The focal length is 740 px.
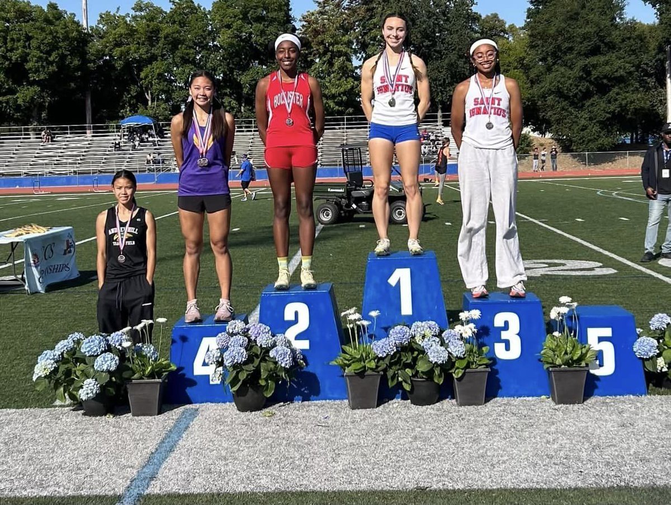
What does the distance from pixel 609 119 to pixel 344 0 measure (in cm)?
2381

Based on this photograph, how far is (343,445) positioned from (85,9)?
216 ft

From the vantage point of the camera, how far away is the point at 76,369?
14.6ft

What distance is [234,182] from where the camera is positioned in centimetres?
3931

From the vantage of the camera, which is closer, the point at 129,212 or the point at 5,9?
the point at 129,212

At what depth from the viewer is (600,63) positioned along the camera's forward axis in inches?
2039

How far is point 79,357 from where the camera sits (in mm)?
4492

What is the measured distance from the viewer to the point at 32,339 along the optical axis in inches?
252

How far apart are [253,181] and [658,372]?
1413 inches

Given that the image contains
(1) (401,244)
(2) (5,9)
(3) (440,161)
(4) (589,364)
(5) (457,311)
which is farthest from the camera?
(2) (5,9)

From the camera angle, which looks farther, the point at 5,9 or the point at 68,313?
the point at 5,9

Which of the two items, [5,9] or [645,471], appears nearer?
[645,471]

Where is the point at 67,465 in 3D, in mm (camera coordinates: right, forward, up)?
(-1330, 3676, -1059)

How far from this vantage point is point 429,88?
561 cm

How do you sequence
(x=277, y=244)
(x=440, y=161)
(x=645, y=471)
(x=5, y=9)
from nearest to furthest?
(x=645, y=471), (x=277, y=244), (x=440, y=161), (x=5, y=9)

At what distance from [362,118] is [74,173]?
20.2 metres

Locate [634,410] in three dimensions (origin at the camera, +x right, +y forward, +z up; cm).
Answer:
(171, 422, -90)

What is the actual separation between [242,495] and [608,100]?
2135 inches

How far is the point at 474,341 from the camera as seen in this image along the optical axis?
177 inches

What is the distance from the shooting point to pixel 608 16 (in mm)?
53031

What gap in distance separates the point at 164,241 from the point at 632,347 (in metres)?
10.1

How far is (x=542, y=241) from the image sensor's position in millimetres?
12125

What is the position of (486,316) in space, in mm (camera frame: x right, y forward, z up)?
(951, 4652, -405)
